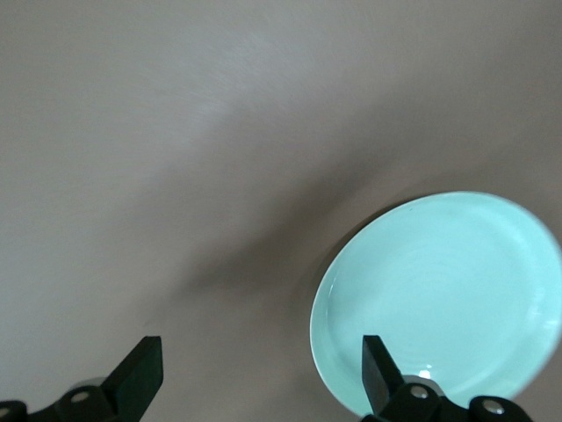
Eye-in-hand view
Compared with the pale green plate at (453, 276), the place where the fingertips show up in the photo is lower.
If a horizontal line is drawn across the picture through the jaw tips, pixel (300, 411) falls below it.
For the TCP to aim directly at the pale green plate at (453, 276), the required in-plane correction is 13.6 centimeters to the right and 0.9 centimeters up.
